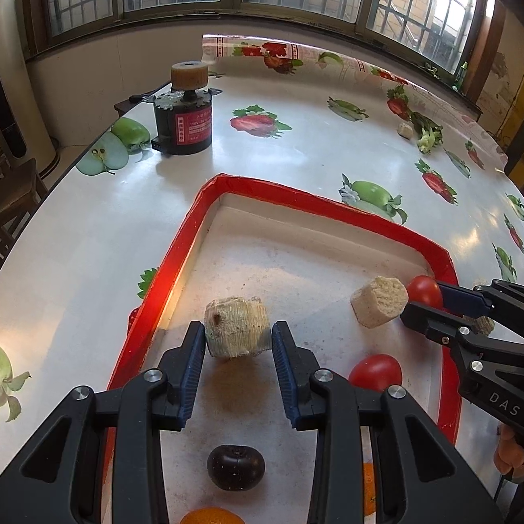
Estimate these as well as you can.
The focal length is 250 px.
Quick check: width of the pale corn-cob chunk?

Around 0.031 metres across.

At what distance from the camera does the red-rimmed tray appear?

Maybe 0.142 metres.

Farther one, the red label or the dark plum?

That would be the red label.

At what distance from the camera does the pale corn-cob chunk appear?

I'd say 0.109 metres.

